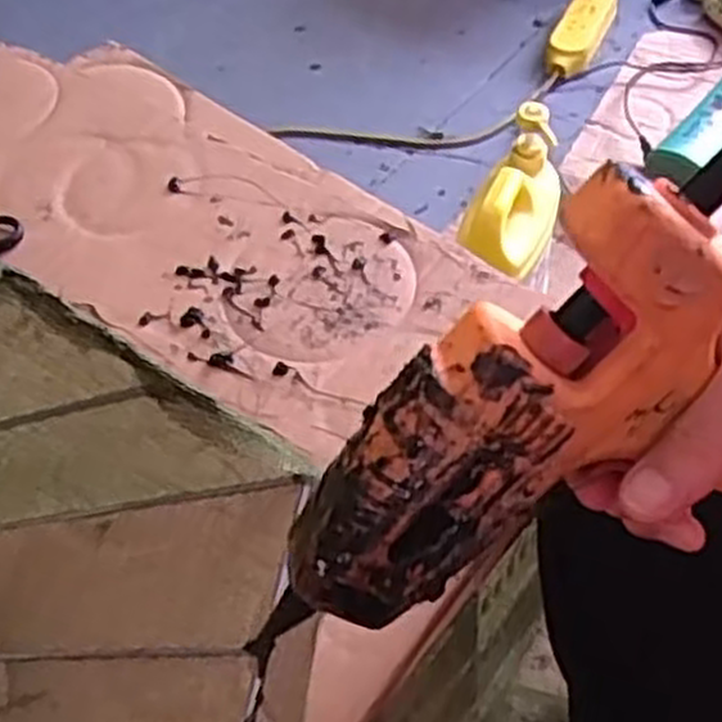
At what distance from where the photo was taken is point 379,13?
139.8 cm

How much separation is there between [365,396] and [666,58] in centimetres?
92.9

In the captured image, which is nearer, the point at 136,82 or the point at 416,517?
the point at 416,517

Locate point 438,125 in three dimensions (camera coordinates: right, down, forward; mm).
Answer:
(98, -296, 1221)

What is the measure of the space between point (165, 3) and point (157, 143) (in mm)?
828

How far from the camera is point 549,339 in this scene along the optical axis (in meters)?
0.266

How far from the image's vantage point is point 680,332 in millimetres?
254

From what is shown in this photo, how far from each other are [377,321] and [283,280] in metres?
0.068

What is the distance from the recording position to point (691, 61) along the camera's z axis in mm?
1270

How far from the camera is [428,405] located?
26.5 centimetres

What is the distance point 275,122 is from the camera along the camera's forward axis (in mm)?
1262

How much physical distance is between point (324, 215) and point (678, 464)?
0.409 meters

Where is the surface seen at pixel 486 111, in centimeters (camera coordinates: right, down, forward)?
(15.9, -31.5, 122.3)

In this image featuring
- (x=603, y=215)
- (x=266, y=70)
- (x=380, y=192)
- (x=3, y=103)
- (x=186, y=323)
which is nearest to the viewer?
(x=603, y=215)

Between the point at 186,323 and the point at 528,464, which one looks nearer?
the point at 528,464

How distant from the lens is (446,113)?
1.235 meters

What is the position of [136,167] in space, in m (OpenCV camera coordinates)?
(-0.152, -0.132, 0.680)

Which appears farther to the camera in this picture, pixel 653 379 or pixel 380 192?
pixel 380 192

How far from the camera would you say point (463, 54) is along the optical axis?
1.317 metres

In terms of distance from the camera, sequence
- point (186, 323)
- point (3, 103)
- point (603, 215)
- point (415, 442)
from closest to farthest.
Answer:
point (603, 215)
point (415, 442)
point (186, 323)
point (3, 103)

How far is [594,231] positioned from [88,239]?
0.466m

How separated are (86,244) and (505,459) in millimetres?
442

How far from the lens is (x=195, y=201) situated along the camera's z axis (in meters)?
0.656
